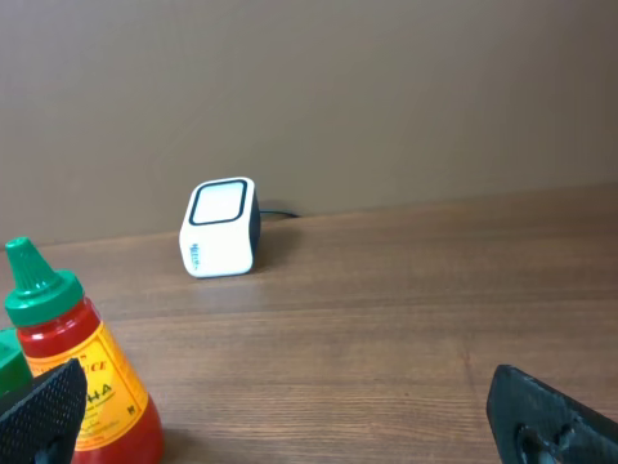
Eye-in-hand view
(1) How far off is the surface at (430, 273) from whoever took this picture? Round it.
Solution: 46 cm
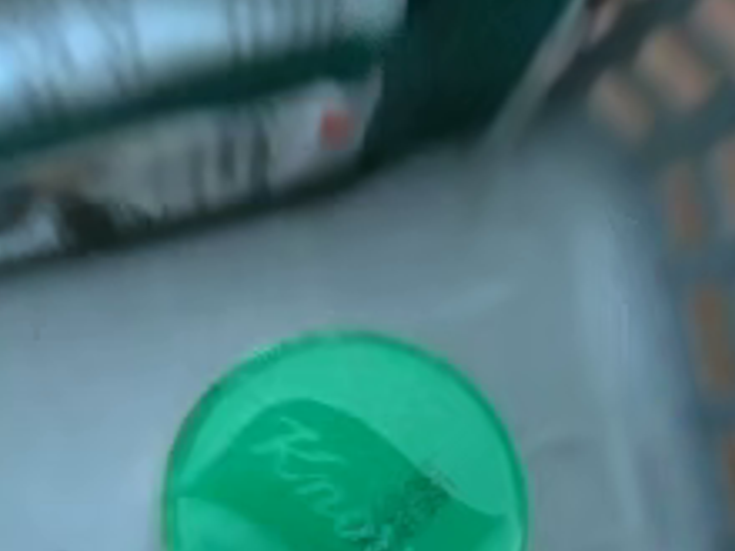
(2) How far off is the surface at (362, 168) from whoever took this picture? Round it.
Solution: 27 cm
